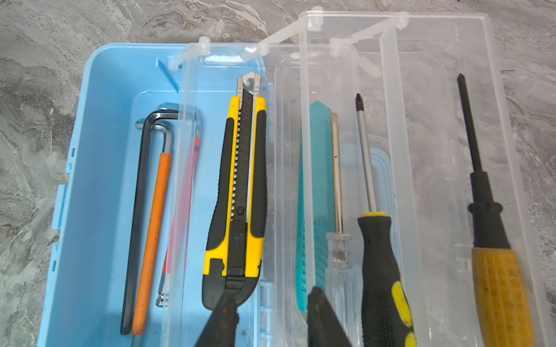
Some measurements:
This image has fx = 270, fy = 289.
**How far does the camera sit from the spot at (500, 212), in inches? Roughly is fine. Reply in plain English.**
Close to 6 in.

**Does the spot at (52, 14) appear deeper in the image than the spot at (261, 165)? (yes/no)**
Yes.

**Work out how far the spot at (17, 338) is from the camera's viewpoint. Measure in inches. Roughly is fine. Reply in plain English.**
Depth: 10 in.

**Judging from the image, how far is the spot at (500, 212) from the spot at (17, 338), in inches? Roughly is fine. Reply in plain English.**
That's roughly 16 in.

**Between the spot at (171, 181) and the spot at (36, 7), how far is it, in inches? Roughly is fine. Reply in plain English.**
I'd say 11 in.

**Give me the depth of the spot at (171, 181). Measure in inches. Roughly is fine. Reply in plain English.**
11 in from the camera.

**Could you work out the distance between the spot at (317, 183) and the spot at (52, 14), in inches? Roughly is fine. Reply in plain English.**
~15 in

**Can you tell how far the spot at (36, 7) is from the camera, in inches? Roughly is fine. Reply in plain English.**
It's 12 in away.

